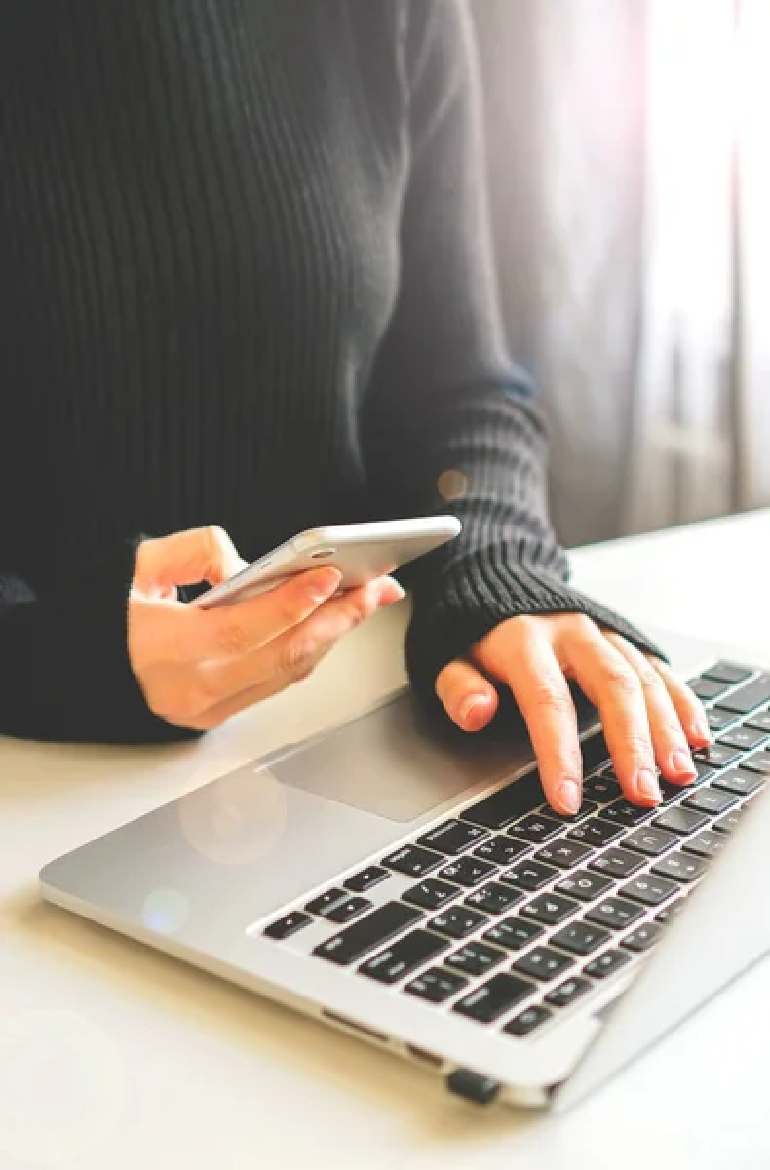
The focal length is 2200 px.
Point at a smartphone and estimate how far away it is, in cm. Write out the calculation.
Location: (340, 554)
Endpoints: (192, 601), (461, 525)
Size in the image = √((461 − 192)² + (601 − 525)²) = 280 px
Real size ≈ 11.8 cm
Distance = focal length × real size ÷ size in the image = 2200 × 11.8 ÷ 280 = 92.7 cm
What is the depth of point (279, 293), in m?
1.22
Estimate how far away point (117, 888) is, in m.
0.86
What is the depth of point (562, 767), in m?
0.92
